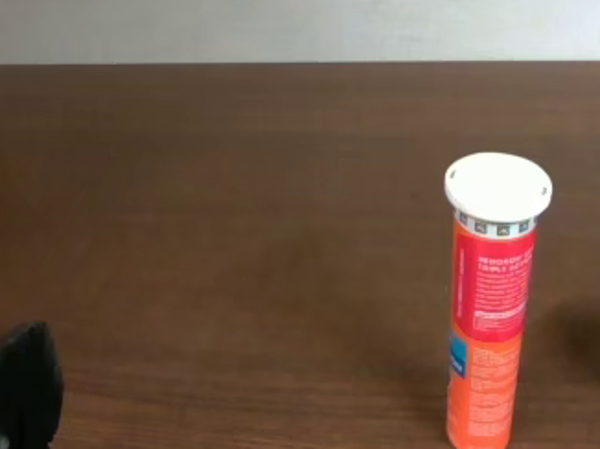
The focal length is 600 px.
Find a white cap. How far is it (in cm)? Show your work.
Position in the image: (496, 184)
Opposite edges: (446, 187), (551, 187)
Apparent span = 551 - 446 = 105 px
Actual span ≈ 3.2 cm
Distance = focal length * actual span / apparent span = 600 * 3.2 / 105 = 18.3 cm
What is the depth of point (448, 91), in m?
0.565
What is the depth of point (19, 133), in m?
0.549
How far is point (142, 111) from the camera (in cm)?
57.3
